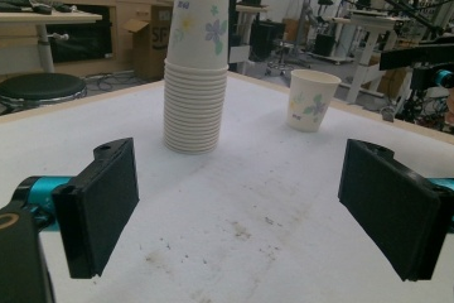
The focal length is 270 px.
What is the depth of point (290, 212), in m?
0.258
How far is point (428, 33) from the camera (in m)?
1.353
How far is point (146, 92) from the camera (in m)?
0.503
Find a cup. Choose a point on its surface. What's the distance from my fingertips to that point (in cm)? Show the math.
Where the fingertips would meet: pixel (237, 169), depth ~ 11.4 cm
Cup: pixel (312, 99), depth ~ 39.4 cm
Forward = object depth - fingertip depth = 39.4 - 11.4 = 28.0 cm
Right of the fingertips ~ 13.1 cm
Down from the fingertips ~ -8.3 cm
Total distance = sqrt(forward**2 + right**2 + down**2) = sqrt(28.0**2 + 13.1**2 + (-8.3)**2) = 32.0 cm
